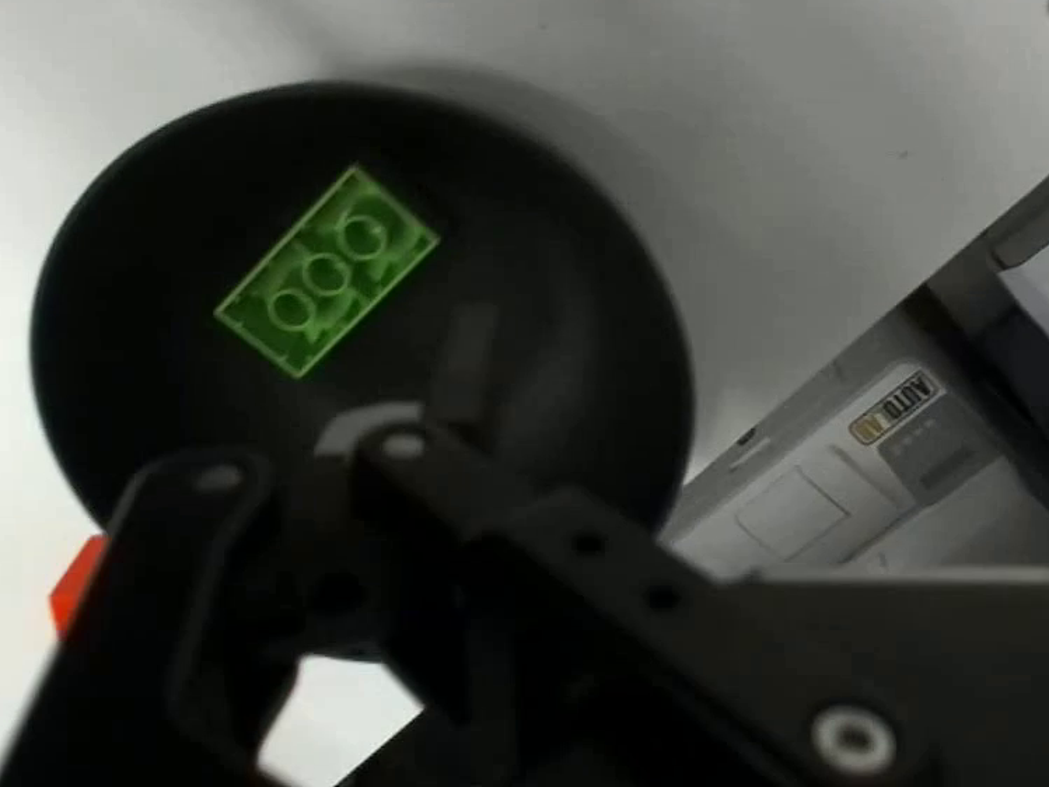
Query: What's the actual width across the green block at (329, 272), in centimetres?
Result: About 3 centimetres
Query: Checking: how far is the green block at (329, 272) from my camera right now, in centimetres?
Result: About 29 centimetres
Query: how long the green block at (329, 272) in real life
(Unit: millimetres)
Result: About 59 millimetres
